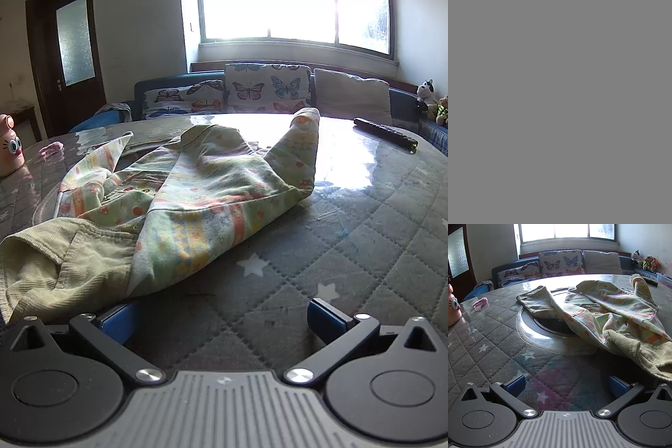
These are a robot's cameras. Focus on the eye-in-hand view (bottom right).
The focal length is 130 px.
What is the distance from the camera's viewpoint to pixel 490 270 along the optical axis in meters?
1.609

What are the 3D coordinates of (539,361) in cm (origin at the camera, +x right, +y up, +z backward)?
(-3.2, -3.9, -18.9)

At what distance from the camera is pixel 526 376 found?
171 mm

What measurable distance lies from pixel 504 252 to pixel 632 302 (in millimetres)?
2001

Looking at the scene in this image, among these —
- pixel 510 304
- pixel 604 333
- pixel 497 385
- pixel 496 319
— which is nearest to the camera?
pixel 497 385

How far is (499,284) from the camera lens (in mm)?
1516

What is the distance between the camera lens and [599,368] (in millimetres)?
170

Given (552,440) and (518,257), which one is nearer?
(552,440)

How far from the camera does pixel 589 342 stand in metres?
0.190

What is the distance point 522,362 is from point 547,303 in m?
0.194

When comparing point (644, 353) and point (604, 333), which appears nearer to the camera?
point (644, 353)

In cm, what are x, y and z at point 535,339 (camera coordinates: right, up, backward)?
(-4.5, -0.6, -23.1)

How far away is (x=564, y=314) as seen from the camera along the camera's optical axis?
0.694ft

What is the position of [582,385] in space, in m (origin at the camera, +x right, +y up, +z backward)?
(0.029, -0.062, -0.153)

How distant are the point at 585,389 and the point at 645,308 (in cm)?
23.8

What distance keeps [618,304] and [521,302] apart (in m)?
0.270

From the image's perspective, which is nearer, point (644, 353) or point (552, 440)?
point (552, 440)

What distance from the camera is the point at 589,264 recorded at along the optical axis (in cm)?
162.5

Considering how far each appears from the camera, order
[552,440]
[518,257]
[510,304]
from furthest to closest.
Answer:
[518,257] > [510,304] > [552,440]

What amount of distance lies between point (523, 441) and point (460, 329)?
393 mm

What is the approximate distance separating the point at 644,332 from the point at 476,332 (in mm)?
367

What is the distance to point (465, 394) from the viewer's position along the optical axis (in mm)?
68

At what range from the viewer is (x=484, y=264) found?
1517mm
